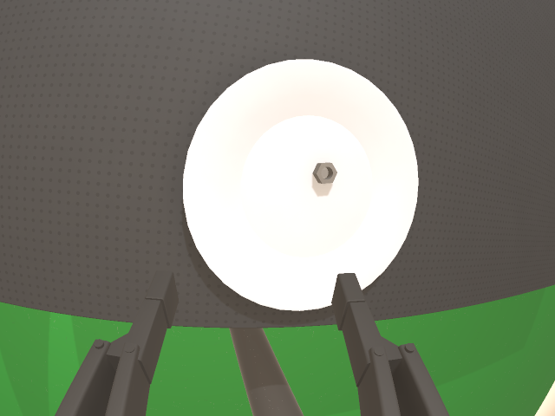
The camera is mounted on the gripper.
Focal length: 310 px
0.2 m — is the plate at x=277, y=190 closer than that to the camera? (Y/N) N.
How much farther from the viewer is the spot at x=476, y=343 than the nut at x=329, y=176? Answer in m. Approximately 1.168 m.
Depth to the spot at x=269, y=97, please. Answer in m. Approximately 0.261 m.
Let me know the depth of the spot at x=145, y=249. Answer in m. Approximately 0.263 m.
